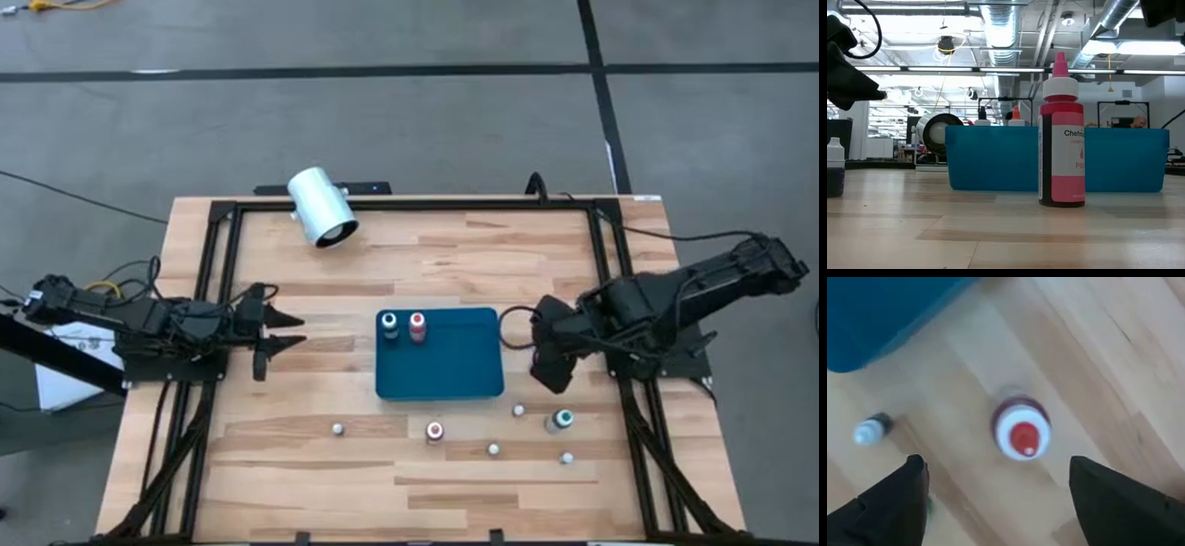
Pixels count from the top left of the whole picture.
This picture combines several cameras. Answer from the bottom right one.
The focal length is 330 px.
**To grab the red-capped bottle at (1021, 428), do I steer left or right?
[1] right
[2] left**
1

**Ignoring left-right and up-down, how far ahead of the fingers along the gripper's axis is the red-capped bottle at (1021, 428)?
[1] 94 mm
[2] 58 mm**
2

